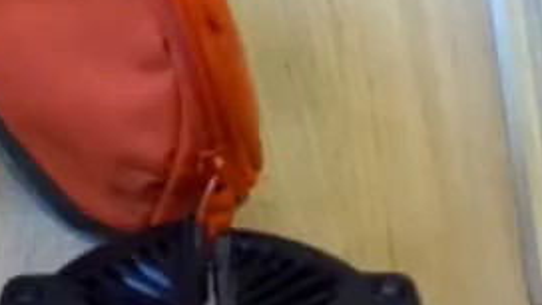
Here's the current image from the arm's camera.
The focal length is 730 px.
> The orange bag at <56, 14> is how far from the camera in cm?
19.8
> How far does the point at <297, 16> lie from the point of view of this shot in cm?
31.0
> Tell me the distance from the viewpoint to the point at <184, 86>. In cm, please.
19.0
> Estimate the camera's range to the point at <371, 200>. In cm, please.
29.5
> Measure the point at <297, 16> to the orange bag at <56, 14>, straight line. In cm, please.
13.4
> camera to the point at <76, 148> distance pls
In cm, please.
20.5
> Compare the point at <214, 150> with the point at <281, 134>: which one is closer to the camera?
point at <214, 150>
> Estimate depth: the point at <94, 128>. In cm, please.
19.9
